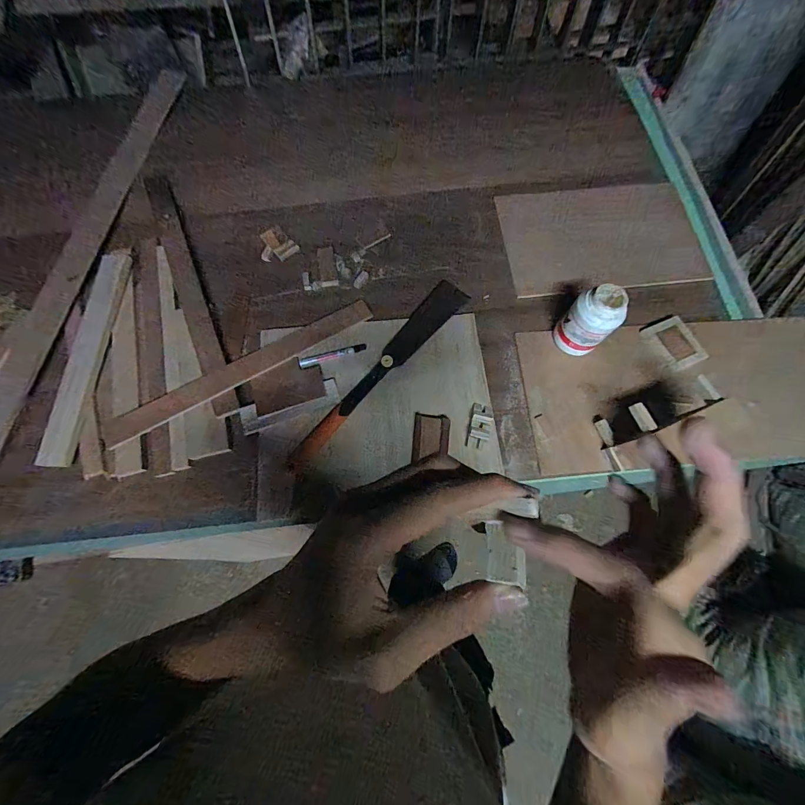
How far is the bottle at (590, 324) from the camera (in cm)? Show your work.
Edges: (560, 350), (623, 287)
Real size ≈ 18.7 cm
Apparent size = √((623 − 560)² + (350 − 287)²) = 89 px
Focal length ≈ 360 px
Depth = focal length × real size / apparent size = 360 × 18.7 / 89 = 75.6 cm
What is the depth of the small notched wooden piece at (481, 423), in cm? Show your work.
Edges: (483, 405), (476, 448)
Real size ≈ 9.2 cm
Apparent size = √((483 − 476)² + (448 − 405)²) = 44 px
Depth = focal length × real size / apparent size = 360 × 9.2 / 44 = 75.3 cm
